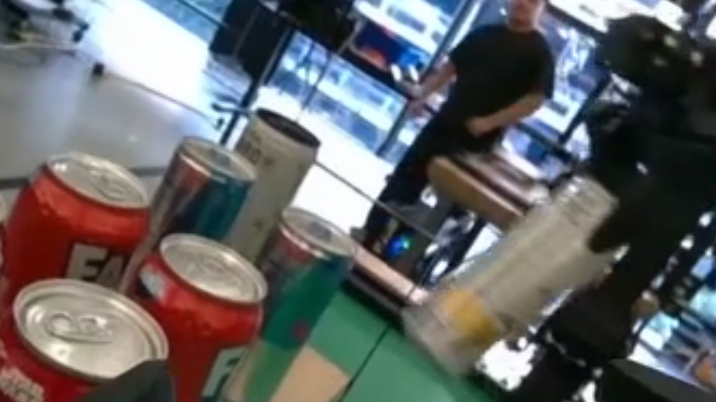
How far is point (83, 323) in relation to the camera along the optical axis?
240 mm

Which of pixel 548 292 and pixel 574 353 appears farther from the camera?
pixel 574 353

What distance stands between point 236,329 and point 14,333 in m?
0.112

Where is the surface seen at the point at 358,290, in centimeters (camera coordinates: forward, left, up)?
(86.6, 0.1, -11.2)

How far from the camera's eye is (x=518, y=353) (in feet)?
2.887

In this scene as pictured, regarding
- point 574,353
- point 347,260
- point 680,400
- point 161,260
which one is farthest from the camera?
point 574,353

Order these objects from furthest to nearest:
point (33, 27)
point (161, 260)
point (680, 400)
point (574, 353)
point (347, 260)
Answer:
point (33, 27), point (574, 353), point (347, 260), point (161, 260), point (680, 400)

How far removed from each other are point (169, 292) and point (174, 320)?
0.50 inches

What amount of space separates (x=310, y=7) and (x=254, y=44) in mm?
513

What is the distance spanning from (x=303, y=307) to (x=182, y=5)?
16.729 ft

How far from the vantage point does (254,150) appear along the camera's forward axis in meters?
0.504

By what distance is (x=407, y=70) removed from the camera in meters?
4.681

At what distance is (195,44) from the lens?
5119 millimetres

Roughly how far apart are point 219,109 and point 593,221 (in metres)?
4.464

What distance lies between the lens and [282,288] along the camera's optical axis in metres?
0.409

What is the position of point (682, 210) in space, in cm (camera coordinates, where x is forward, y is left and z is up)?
(43.6, -19.7, -0.7)

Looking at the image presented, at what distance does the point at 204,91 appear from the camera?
15.912ft

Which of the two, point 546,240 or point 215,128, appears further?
point 215,128

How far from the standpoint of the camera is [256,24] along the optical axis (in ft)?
16.269

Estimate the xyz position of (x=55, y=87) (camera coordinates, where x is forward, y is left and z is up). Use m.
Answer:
(3.738, 1.622, 0.604)

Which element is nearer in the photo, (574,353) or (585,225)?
(585,225)

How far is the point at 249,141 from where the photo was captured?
0.506 metres
